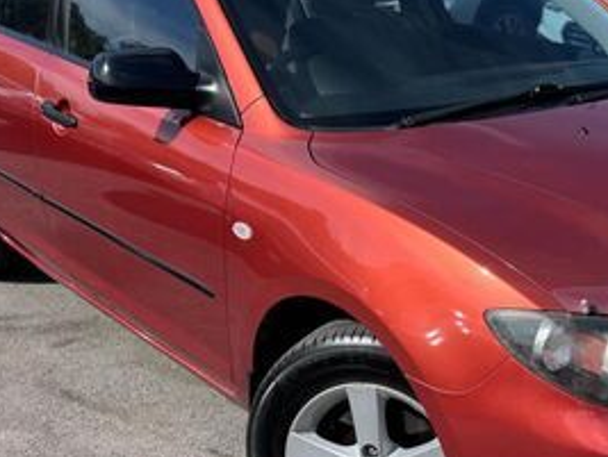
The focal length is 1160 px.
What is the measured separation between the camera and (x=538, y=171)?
2.72 m

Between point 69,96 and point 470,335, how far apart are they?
2.00 metres

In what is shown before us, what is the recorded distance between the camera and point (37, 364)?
440cm

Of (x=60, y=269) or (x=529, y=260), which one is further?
(x=60, y=269)

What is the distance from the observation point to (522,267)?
2326 millimetres

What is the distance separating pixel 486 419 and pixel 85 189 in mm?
1909

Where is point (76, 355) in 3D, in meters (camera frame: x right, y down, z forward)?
(-0.83, 0.47, 4.44)

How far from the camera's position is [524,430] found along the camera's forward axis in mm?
2235

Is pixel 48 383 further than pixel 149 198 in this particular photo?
Yes

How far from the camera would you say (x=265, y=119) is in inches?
119

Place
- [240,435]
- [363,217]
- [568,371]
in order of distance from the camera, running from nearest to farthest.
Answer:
[568,371] < [363,217] < [240,435]

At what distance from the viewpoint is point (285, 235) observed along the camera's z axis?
2.80 metres

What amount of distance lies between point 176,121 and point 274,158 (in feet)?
1.55

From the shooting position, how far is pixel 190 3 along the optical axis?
341 cm

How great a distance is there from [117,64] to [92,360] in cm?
156

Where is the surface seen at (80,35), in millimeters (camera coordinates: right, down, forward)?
(-728, -640, 3977)

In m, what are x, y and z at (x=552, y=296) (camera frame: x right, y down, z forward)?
(0.49, 0.14, 2.25)

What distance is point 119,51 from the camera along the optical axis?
329cm

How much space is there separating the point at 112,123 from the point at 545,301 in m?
1.75

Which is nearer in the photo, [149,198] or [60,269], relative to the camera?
[149,198]

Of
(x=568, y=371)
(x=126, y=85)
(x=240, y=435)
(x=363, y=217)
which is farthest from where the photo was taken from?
(x=240, y=435)

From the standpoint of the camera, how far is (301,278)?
108 inches

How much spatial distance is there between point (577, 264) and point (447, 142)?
0.66m
